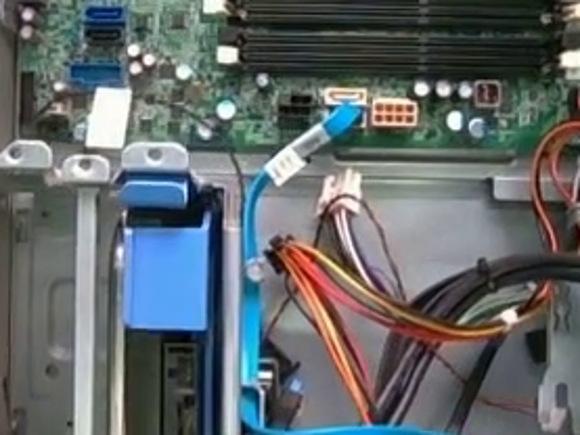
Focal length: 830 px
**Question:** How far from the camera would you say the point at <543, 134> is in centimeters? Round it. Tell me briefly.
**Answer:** Maybe 36 cm.

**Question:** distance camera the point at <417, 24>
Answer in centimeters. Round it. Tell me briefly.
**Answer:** The camera is 35 cm from the point at <417, 24>.

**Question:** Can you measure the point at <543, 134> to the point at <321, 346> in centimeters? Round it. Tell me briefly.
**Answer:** About 13 cm.

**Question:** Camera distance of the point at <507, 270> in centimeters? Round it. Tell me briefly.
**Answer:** Its depth is about 31 cm.

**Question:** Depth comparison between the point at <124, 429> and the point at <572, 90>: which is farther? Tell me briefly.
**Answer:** The point at <572, 90> is farther.

